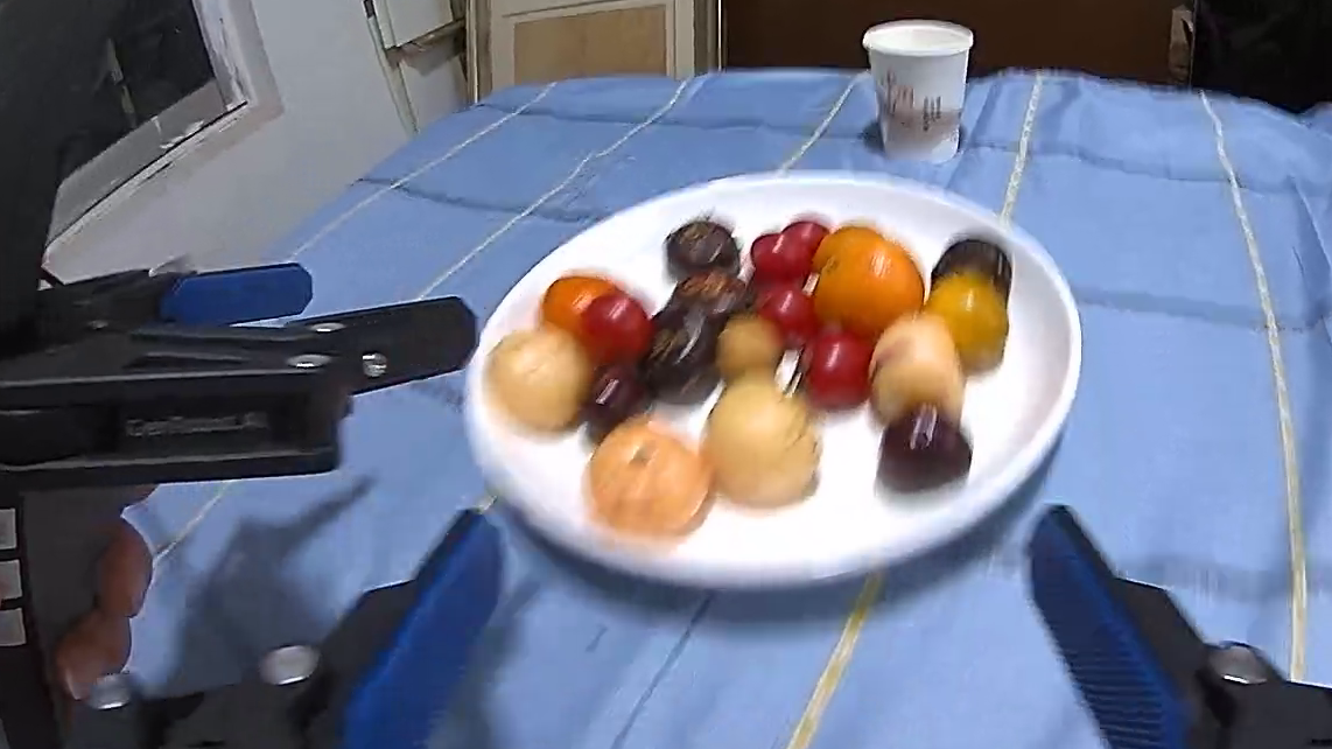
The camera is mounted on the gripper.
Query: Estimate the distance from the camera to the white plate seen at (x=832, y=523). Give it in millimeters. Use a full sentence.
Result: The camera is separated from the white plate seen at (x=832, y=523) by 247 mm.
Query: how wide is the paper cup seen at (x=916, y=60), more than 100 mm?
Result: No
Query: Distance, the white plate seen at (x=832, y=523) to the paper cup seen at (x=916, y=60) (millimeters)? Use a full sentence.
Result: Measured point to point, the white plate seen at (x=832, y=523) and the paper cup seen at (x=916, y=60) are 307 mm apart.
